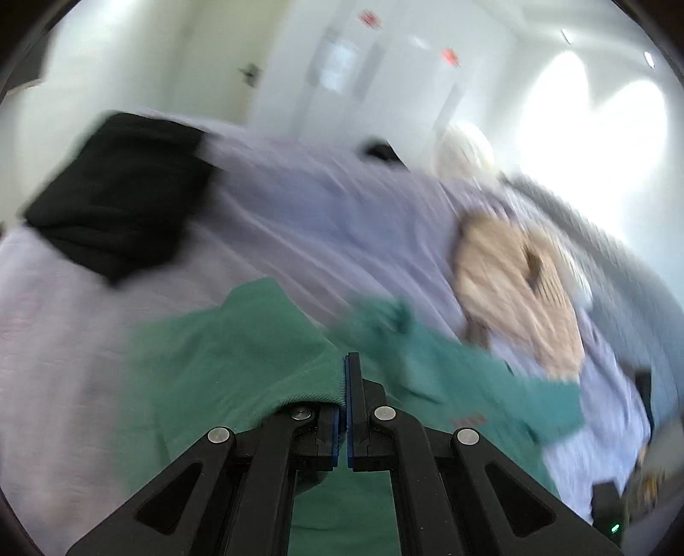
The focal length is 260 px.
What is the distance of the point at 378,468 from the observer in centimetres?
6.4

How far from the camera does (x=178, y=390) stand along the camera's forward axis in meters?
0.214

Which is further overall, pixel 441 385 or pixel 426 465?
pixel 441 385

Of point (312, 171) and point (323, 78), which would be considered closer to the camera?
point (312, 171)

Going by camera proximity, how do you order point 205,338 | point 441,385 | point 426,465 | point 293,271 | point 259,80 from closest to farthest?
point 426,465
point 205,338
point 441,385
point 293,271
point 259,80

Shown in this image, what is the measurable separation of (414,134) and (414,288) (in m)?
1.773

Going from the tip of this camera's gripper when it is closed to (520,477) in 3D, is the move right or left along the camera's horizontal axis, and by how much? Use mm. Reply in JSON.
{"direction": "right", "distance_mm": 45}

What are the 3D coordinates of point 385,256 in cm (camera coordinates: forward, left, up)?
(56.9, -9.7, 6.9)

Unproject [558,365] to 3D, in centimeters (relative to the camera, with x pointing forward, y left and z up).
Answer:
(50.5, -58.7, -21.1)

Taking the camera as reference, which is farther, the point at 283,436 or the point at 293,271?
the point at 293,271

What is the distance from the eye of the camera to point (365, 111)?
1.604 metres

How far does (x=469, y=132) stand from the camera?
1.504 metres

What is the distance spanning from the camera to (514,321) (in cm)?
53.0

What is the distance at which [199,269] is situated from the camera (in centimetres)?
34.3

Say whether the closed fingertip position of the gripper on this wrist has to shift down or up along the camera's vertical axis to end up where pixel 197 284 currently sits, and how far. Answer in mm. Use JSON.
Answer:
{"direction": "up", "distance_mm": 39}

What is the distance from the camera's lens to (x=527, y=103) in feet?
4.343

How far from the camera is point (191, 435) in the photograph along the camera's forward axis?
186 mm

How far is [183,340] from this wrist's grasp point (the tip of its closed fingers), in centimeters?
21.6

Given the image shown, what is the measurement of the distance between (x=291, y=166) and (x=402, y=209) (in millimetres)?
284

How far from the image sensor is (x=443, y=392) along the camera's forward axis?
328 millimetres

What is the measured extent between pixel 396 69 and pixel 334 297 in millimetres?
1924

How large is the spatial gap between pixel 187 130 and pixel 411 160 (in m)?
1.942

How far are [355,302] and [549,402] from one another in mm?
507

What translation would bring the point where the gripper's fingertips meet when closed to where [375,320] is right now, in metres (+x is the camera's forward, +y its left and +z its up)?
(0.255, -0.051, -0.014)

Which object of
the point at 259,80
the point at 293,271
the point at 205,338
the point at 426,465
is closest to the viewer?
the point at 426,465

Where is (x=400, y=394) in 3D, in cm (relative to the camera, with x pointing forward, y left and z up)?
(31.7, -7.7, -14.0)

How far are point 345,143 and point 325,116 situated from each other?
26.7cm
